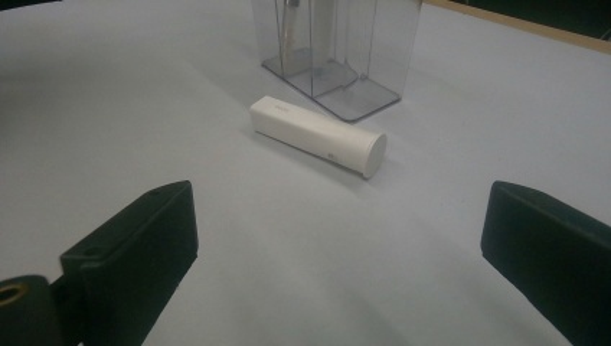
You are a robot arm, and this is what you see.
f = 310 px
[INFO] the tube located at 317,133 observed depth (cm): 18.2
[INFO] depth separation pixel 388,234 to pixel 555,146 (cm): 4.7
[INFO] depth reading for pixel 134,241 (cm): 6.1
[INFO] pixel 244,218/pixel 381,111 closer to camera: pixel 244,218
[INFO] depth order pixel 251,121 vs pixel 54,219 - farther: pixel 251,121
